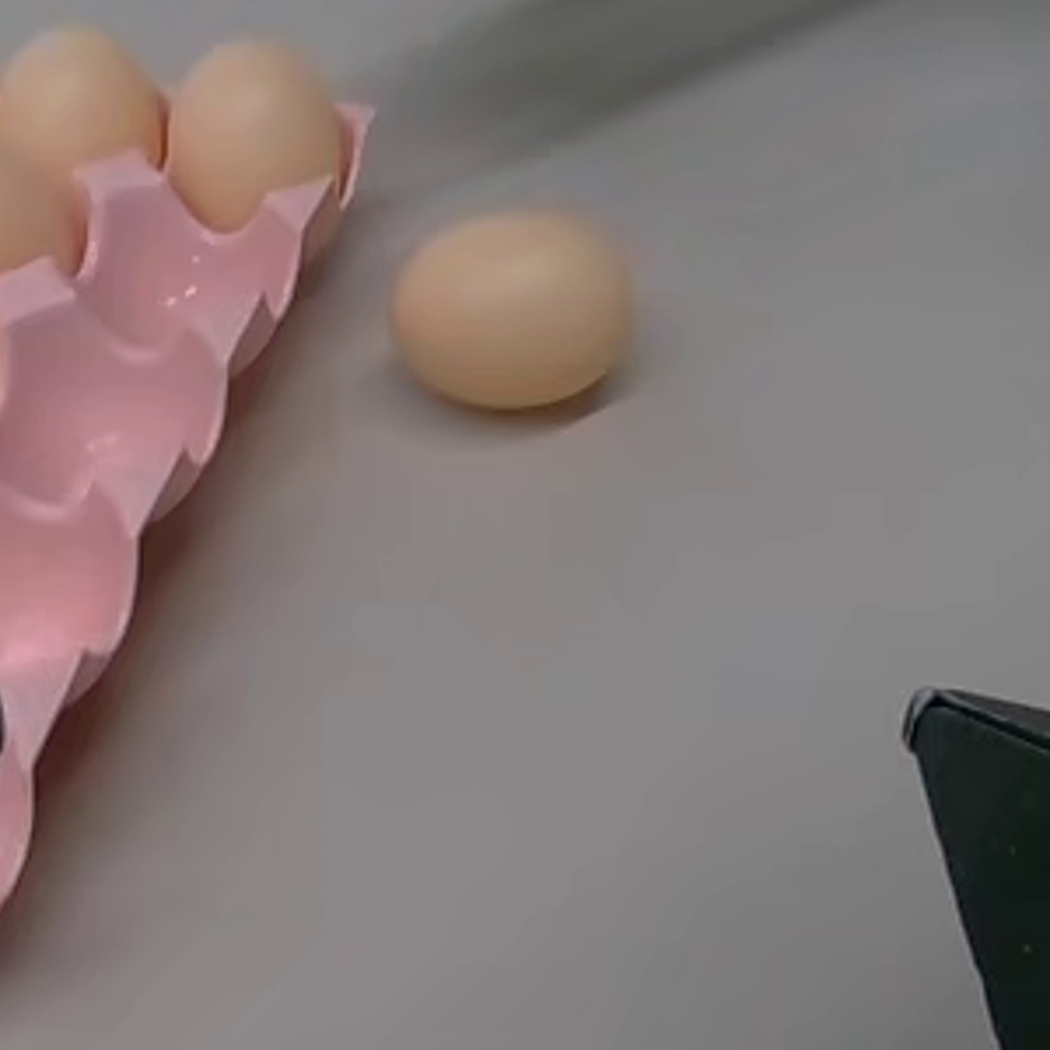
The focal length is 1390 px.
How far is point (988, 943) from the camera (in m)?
0.09
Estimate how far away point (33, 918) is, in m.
0.21
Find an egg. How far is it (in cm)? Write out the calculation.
Position in the image: (516, 309)
Opposite edges: (393, 309), (631, 309)
Span in the image = 631 − 393 = 238 px
Real span ≈ 4.5 cm
Depth = focal length × real span / span in the image = 1390 × 4.5 / 238 = 26.3 cm
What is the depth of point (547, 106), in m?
0.34
